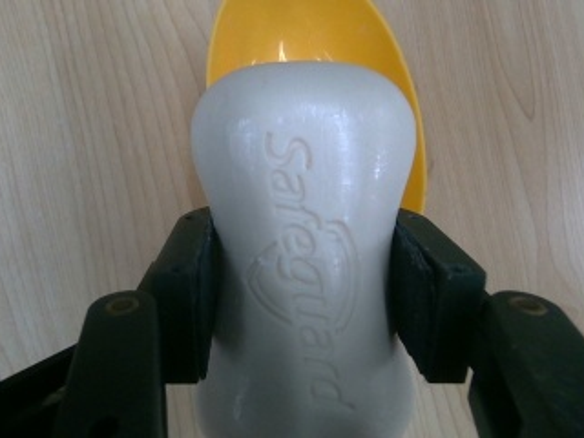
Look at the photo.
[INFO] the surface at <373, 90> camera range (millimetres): 71
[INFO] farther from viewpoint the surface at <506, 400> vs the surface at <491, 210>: surface at <491, 210>
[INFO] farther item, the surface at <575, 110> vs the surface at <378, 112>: surface at <575, 110>
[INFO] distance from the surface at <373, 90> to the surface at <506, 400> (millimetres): 55
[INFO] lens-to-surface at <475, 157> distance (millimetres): 210
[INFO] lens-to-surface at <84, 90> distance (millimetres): 180
